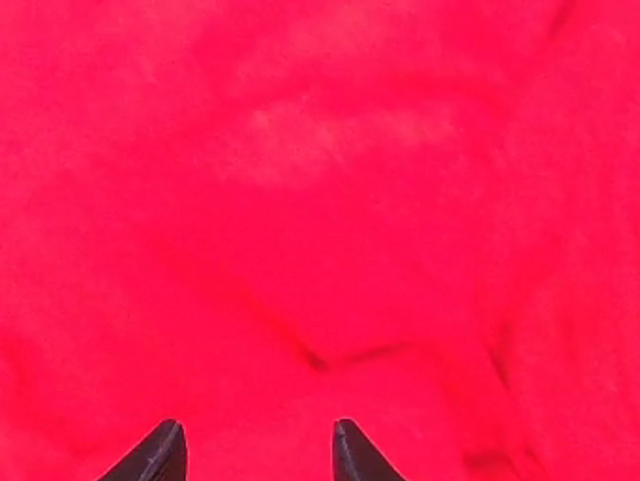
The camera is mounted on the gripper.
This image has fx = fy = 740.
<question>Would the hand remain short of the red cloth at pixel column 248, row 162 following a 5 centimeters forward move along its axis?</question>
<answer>yes</answer>
